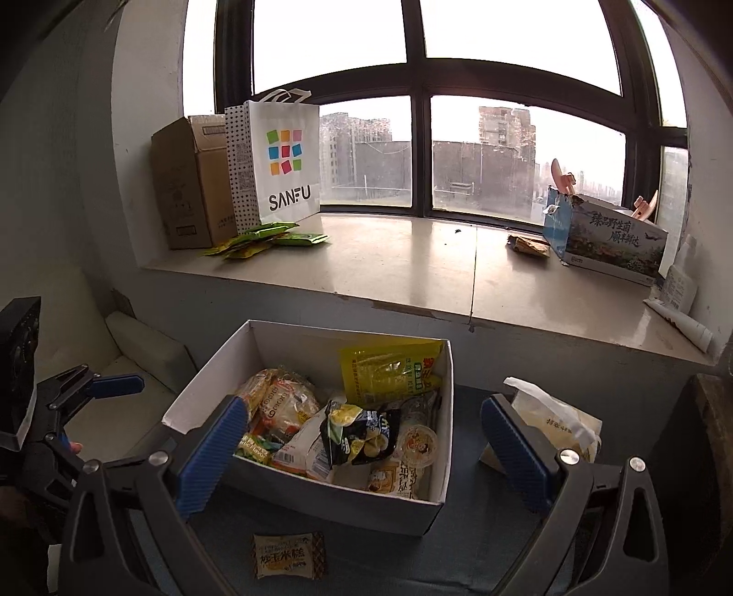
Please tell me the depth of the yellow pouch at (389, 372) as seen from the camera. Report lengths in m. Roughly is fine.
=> 0.33 m
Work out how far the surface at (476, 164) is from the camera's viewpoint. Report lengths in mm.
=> 718 mm
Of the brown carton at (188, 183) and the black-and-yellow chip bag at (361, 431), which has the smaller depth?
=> the black-and-yellow chip bag
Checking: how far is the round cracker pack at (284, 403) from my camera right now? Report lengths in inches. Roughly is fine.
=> 13 in
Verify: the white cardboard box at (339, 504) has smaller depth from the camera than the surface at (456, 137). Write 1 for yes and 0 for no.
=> 1
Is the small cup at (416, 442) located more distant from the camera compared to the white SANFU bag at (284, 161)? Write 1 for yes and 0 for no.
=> 0
